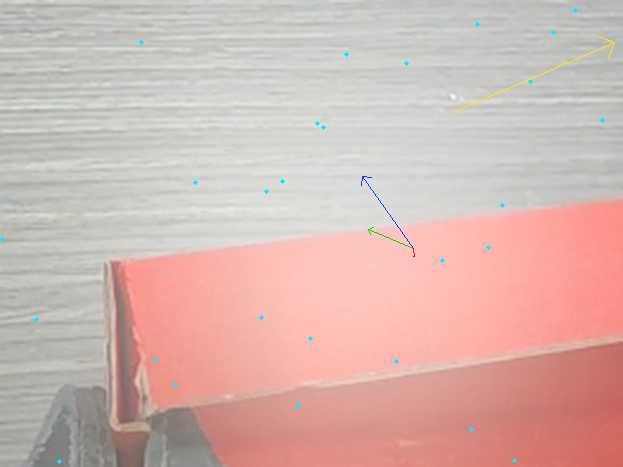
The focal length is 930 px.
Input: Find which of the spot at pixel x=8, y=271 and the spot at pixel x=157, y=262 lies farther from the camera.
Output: It would be the spot at pixel x=8, y=271.
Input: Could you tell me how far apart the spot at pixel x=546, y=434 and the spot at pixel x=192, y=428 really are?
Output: Looks like 9.1 centimetres.
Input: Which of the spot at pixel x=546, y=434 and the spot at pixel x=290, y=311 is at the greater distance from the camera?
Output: The spot at pixel x=546, y=434.
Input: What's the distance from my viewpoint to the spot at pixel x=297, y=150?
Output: About 22.9 centimetres from the camera.
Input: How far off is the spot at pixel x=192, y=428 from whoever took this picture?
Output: Depth: 12.2 centimetres.
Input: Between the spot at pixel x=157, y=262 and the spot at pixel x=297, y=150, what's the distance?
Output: ~11.2 centimetres
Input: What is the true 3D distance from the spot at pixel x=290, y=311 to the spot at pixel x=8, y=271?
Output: Best guess: 10.2 centimetres.
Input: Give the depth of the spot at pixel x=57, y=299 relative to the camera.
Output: Somewhere near 19.8 centimetres.
